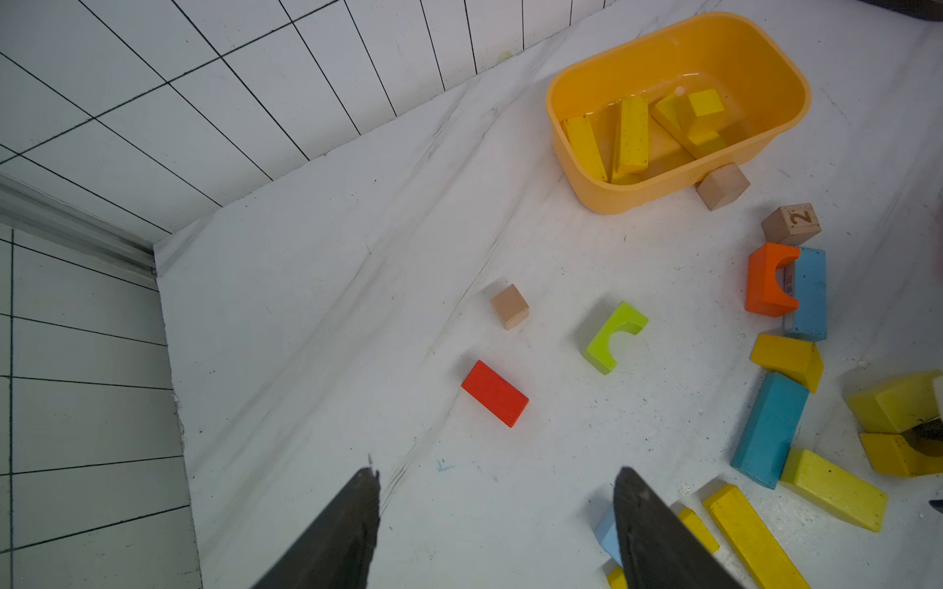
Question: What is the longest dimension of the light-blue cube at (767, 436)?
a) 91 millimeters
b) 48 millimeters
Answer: a)

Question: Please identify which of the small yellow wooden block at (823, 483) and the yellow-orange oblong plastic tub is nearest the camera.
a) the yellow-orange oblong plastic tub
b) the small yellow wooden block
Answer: b)

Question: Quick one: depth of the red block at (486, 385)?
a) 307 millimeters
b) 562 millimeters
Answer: a)

